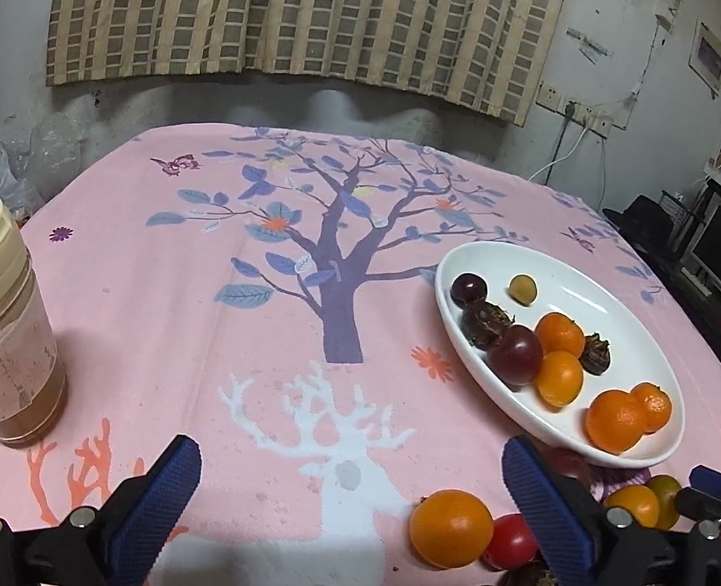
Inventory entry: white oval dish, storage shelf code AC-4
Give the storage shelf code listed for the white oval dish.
AC-4
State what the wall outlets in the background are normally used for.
They supply electrical power to devices that are plugged in.
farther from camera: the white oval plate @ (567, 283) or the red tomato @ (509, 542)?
the white oval plate
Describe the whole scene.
A table covered with a pink decorated cloth holds a white oval dish of orange, dark and small brownish round items, with more round items beside it. A container with brown contents stands at the left edge, and two blue-padded gripper fingers reach in from the bottom. A curtain hangs on the wall behind the table.
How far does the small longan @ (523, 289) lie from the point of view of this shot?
approximately 32.0 centimetres
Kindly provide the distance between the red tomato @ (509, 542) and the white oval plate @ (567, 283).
approximately 30.5 centimetres
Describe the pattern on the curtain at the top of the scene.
Grey rectangles on beige
